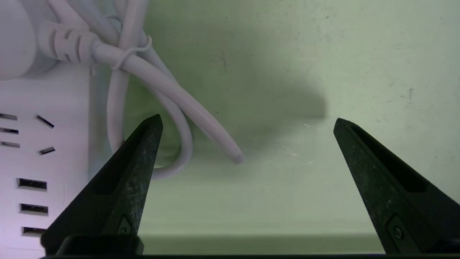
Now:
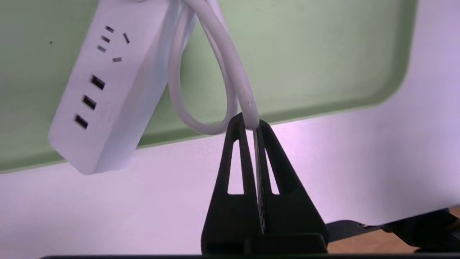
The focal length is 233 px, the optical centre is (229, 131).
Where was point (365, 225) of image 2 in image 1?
out of view
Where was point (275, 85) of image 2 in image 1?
[350, 206]
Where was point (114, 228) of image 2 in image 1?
out of view
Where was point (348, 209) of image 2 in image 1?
out of view
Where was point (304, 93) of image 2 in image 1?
hidden
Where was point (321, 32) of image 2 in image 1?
[426, 157]
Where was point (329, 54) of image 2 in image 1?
hidden
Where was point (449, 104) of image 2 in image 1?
out of view
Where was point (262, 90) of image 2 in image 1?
[332, 209]
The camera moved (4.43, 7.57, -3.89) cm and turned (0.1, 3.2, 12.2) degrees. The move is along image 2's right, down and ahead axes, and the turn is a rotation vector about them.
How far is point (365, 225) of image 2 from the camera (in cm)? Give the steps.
In image 1: out of view, so can't triangulate
Estimated depth ≈ 30.0 cm
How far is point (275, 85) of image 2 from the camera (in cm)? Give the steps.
In image 1: (350, 206)
Lens distortion: small
With the camera's turn undone = (350, 206) rotated by (-0.1, -3.2, -12.2) degrees = (347, 179)
Parallax in y = 179 - 85 = 94 px
Pixels from centre = 179 - 131 = 48 px
Depth = (focal length × move down - pixels from centre × move ahead) / parallax = (233 × 7.57 - 48 × (-3.89)) / 94 = (1763.81 - (-186.72)) / 94 = 1950.53 / 94 = 20.8 cm
